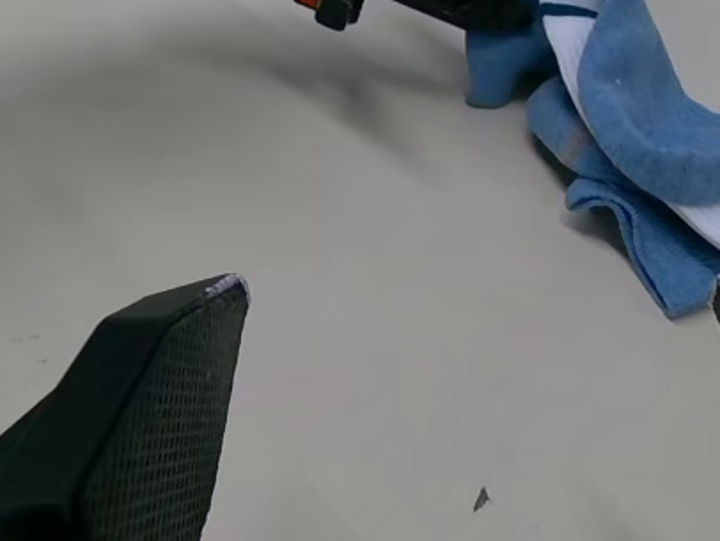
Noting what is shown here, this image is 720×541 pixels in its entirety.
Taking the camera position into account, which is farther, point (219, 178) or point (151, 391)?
point (219, 178)

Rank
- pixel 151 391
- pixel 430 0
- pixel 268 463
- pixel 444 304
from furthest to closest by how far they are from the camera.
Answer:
pixel 430 0 > pixel 444 304 > pixel 268 463 > pixel 151 391

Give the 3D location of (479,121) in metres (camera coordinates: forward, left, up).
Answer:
(0.300, -0.053, 0.066)

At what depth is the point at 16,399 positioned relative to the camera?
19.7 cm

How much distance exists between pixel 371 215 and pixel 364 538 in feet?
0.39

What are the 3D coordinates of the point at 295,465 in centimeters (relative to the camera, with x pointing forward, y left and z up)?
(18.6, 1.7, -5.1)

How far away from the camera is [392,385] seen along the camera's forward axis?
0.21m

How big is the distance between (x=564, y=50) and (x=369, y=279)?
11.8 centimetres

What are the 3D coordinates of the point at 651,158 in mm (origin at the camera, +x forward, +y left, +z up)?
(229, -101, 38)

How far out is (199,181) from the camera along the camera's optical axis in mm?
264

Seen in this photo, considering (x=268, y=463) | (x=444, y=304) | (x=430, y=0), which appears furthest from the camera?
(x=430, y=0)

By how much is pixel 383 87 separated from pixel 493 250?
110 mm

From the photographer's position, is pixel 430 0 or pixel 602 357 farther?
pixel 430 0

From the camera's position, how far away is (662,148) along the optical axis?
0.745ft

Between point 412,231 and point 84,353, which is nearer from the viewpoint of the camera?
point 84,353

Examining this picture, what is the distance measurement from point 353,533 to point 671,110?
0.18 metres

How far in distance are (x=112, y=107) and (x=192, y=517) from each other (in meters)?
0.24

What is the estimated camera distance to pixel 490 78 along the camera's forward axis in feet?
1.00

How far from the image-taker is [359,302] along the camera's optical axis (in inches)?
8.93

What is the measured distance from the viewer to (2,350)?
20.8 cm

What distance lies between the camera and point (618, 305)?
0.23 metres

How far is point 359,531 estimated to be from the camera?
0.575 feet

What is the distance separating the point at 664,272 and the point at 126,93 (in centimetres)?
23.0
